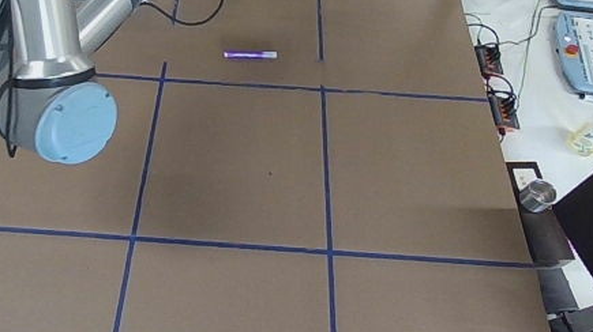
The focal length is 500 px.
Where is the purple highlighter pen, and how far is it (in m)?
(231, 53), 1.297 m
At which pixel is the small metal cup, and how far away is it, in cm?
(537, 196), 108.9 cm
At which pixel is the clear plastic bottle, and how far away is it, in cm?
(582, 140), 122.7 cm
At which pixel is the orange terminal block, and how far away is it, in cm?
(502, 105), 128.8 cm
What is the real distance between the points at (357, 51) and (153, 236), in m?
0.696
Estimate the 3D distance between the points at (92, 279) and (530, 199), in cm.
93.3
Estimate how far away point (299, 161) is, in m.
1.126
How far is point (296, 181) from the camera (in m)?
1.098
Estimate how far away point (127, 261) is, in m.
0.997
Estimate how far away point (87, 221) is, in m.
1.048
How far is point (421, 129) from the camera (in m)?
1.179
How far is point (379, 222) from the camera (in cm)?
104.6
